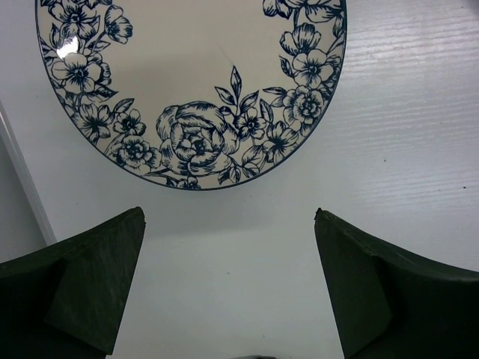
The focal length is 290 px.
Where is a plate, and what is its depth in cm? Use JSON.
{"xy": [195, 93], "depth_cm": 23.1}
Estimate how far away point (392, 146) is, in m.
0.240
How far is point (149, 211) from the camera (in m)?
0.278
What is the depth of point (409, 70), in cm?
22.0
